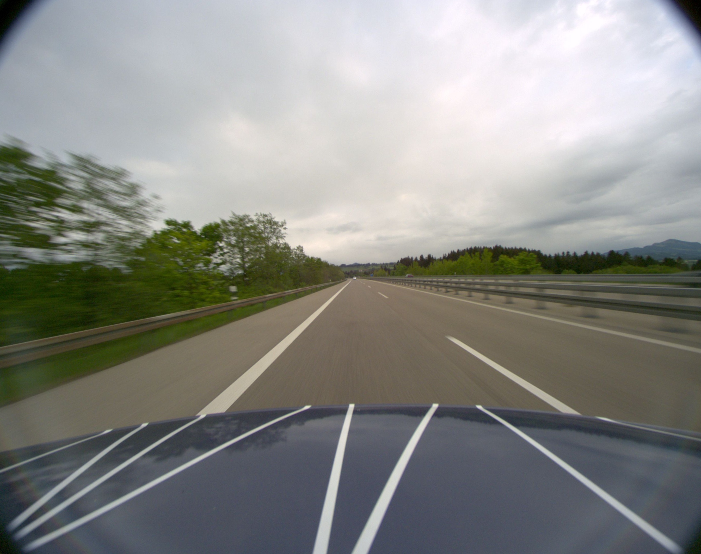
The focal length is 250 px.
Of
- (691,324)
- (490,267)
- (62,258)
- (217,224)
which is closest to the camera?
(691,324)

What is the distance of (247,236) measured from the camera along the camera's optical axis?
94.8 feet

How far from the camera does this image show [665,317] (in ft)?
18.1

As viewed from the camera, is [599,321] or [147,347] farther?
[599,321]

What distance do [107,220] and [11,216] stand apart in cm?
323

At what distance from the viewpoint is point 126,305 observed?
1343cm

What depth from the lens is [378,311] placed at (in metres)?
11.4

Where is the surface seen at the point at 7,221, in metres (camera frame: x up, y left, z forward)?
(2.02, 12.49, 9.15)

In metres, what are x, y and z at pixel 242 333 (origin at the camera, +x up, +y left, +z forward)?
(-1.84, 3.55, 8.13)

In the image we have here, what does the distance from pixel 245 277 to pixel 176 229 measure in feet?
24.8

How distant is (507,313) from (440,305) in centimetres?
341

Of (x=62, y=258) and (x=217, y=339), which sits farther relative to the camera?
(x=62, y=258)

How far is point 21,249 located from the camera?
9.47m

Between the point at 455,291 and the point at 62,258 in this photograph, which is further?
the point at 455,291

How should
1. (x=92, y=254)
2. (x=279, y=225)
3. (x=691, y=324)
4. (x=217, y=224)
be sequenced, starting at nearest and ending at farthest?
(x=691, y=324) → (x=92, y=254) → (x=217, y=224) → (x=279, y=225)

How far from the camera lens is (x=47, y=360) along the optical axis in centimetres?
411

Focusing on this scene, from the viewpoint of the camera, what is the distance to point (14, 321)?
28.3ft

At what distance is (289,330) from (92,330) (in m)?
9.95

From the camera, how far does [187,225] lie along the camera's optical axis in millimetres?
23031

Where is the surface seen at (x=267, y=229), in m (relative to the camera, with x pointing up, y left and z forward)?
(6.79, 11.97, 36.00)

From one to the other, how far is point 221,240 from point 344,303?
19.4 metres

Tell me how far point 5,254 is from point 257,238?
17.1 meters

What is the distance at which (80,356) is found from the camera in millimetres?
4583
